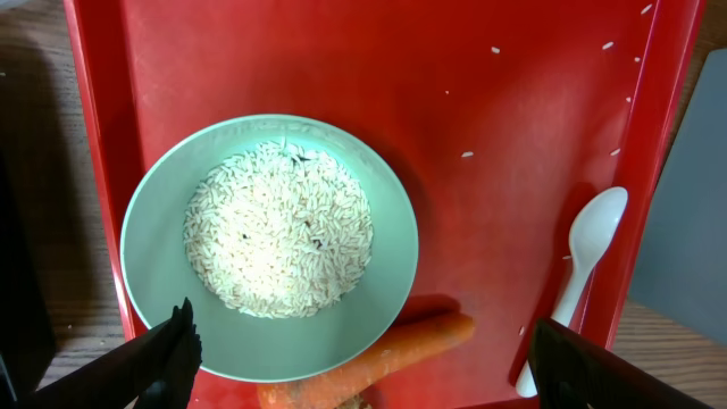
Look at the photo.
1. Is my end effector aligned on the red tray seen at <384, 67> inside 2cm?
no
2. would 20cm of forward travel leave the gripper short of the red tray seen at <384, 67>
no
